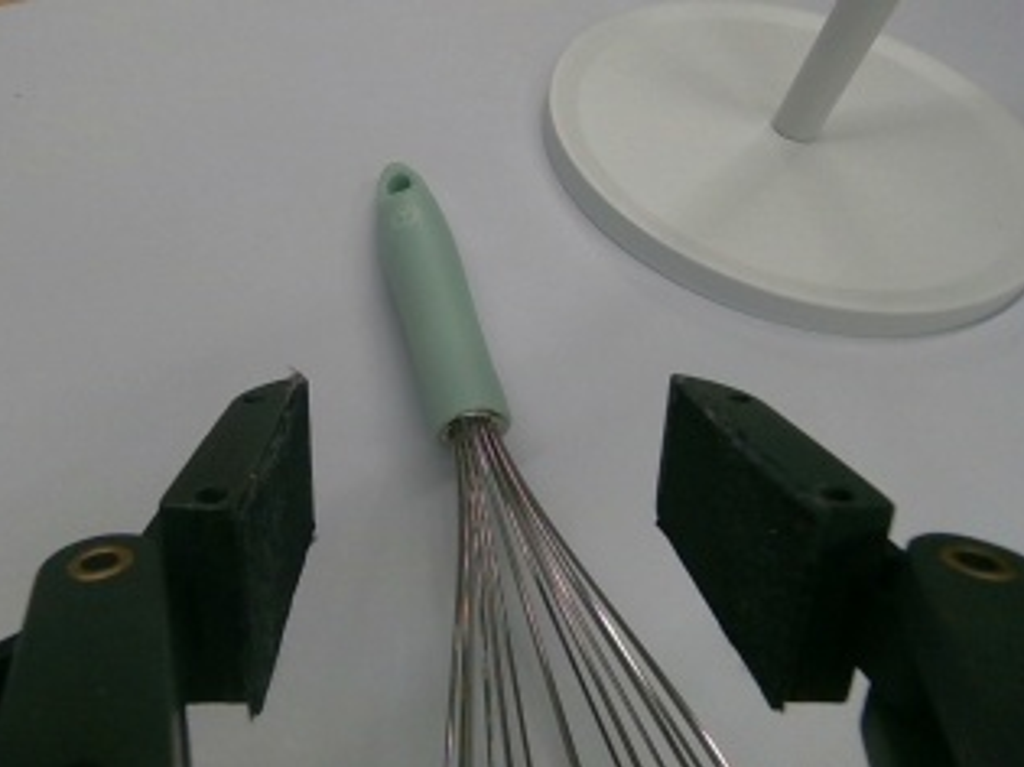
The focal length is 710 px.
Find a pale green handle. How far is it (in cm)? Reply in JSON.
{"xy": [420, 258], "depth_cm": 22.2}
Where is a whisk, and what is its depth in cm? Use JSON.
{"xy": [567, 706], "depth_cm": 16.9}
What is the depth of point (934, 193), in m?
0.279
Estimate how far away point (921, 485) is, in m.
0.211
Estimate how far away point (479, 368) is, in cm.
19.3
